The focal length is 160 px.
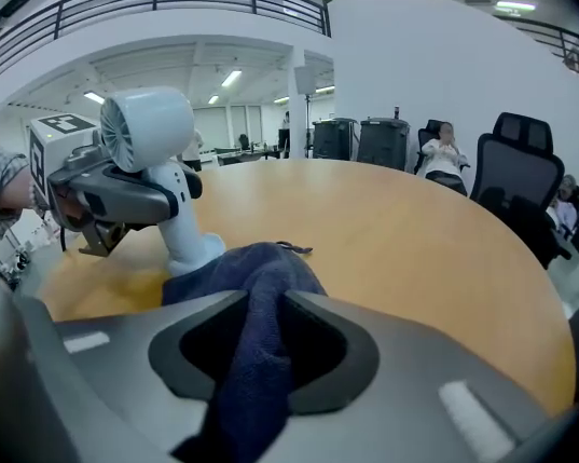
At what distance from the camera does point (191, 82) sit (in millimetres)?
2331

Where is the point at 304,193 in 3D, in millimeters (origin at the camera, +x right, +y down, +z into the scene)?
(34, -82, 347)

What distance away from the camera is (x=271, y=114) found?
3.812m

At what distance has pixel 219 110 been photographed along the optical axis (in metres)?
3.659

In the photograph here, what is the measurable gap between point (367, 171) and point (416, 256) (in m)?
0.438

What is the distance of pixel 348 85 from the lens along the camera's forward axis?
195.3cm

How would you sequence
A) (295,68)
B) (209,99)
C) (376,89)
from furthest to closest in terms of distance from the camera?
1. (209,99)
2. (376,89)
3. (295,68)

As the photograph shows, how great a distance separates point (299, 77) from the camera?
4.824 ft

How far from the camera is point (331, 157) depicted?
2.058 meters

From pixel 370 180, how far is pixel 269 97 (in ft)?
15.640

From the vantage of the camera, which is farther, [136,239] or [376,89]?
[376,89]

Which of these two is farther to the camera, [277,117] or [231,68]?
[277,117]

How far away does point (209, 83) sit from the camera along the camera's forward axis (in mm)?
2617

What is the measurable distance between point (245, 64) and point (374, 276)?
12.983 ft

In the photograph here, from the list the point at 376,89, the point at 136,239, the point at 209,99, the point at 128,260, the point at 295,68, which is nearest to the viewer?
the point at 128,260

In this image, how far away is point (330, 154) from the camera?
205.2cm

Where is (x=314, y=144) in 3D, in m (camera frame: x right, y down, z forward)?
(0.381, -1.252, 2.147)

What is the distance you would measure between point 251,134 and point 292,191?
4.655m

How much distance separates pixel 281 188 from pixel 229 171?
0.305 metres

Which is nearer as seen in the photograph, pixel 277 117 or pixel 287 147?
pixel 287 147

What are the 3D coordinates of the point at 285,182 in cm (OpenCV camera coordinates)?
(-1.0, -12.8, 41.5)

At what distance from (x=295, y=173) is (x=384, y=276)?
423 millimetres

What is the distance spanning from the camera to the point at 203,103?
3.395 metres
